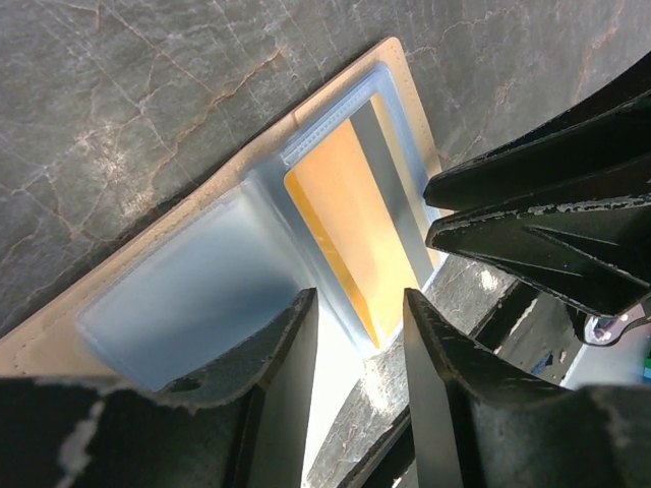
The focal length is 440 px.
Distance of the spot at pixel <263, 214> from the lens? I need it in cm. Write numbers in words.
fourteen centimetres
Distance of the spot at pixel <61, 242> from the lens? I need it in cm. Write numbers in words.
eleven centimetres
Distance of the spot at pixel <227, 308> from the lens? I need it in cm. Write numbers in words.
fourteen centimetres
